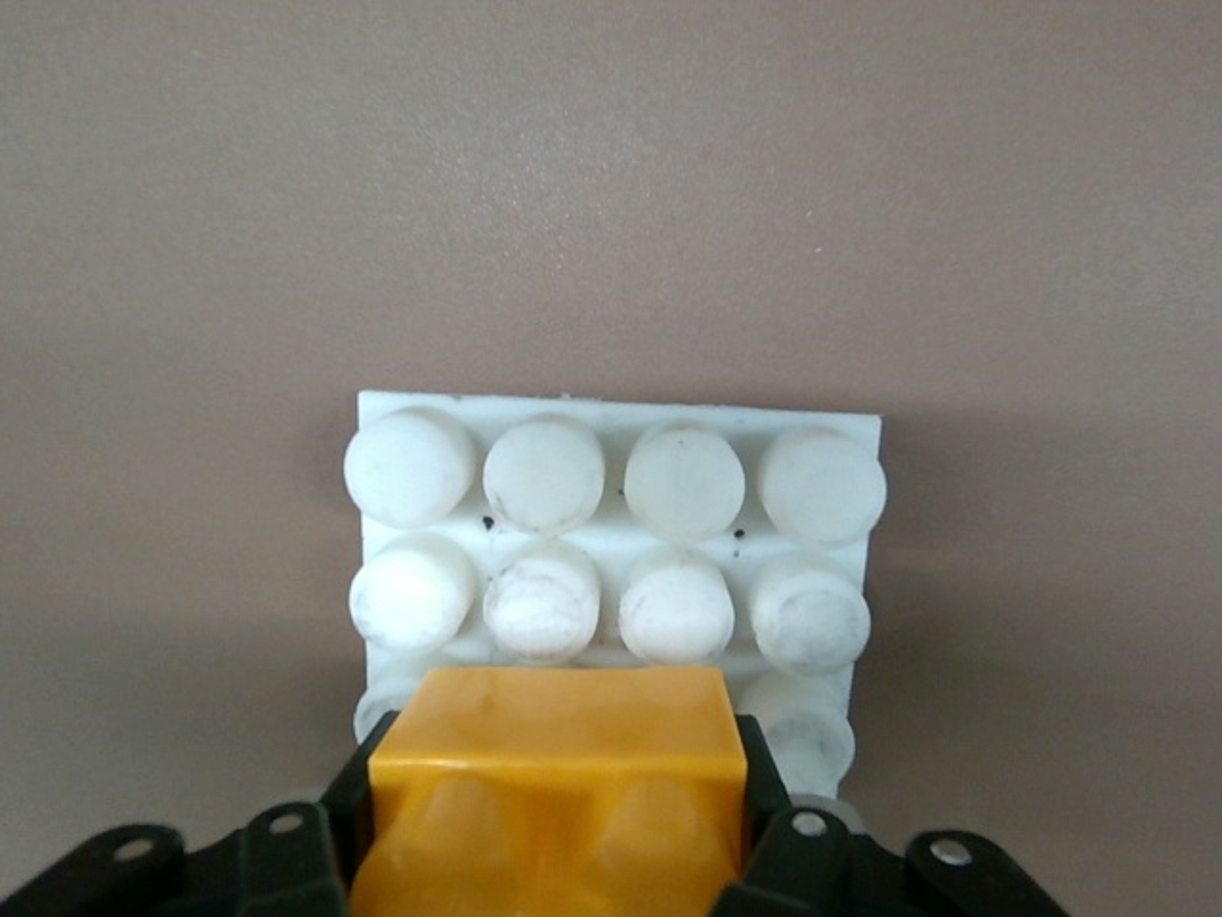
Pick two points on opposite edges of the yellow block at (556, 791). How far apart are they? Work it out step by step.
Real size ≈ 6.3 cm
Endpoints: (373, 791), (743, 791)
Apparent size = 743 − 373 = 370 px
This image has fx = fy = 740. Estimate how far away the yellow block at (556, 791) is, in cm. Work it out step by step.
Depth = focal length × real size / apparent size = 740 × 6.3 / 370 = 12.6 cm
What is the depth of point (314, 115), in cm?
17.2
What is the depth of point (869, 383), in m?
0.18
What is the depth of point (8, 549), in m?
0.20
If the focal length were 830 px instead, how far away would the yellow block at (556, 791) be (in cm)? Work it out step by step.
Depth = focal length × real size / apparent size = 830 × 6.3 / 370 = 14.1 cm
